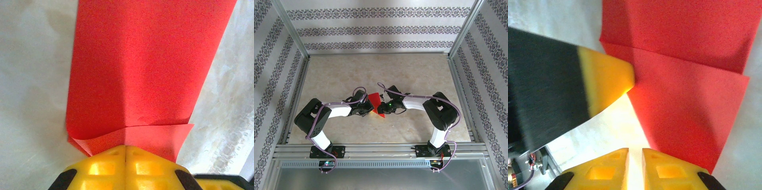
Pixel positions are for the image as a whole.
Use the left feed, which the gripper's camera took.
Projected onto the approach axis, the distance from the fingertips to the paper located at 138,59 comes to 0.7cm.
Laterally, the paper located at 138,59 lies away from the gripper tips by 0.6cm to the right.
